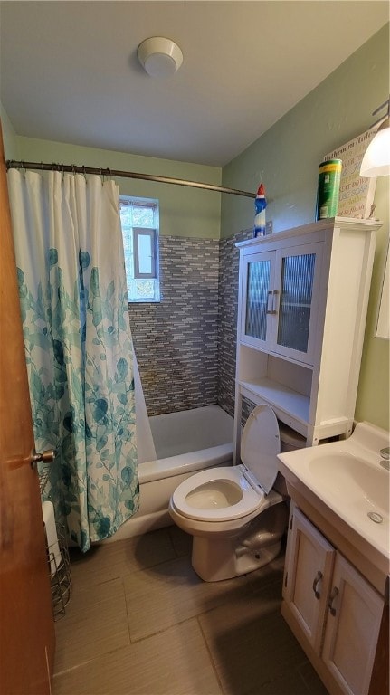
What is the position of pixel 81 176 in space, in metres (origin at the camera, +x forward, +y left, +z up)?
(1.31, 0.52, 0.78)

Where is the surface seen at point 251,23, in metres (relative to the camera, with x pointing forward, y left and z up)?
(1.04, -0.20, 1.18)

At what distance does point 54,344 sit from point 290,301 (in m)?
1.13

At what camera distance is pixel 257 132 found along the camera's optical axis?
1.76 m

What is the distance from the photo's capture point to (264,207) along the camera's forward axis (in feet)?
5.09

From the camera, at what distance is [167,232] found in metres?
2.29

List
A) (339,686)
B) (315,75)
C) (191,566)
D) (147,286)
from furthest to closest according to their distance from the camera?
1. (147,286)
2. (191,566)
3. (315,75)
4. (339,686)

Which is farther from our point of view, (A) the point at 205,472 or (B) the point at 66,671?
(A) the point at 205,472

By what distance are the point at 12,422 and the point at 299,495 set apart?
986mm

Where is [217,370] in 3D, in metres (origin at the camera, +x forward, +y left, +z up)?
(2.66, -0.21, -0.21)

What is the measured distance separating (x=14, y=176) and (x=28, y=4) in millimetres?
542

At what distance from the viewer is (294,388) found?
1.60m

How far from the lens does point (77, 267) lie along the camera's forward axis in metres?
1.34

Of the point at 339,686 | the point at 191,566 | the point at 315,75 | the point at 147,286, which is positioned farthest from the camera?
the point at 147,286

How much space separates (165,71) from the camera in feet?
4.02

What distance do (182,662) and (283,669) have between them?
0.40m

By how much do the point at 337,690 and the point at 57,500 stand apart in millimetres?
1417

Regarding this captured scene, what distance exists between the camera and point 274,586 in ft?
4.73

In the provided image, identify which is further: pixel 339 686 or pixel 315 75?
pixel 315 75

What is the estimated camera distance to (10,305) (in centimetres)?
78

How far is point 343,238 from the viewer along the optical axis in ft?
3.44

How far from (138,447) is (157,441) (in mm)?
746

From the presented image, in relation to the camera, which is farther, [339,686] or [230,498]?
[230,498]
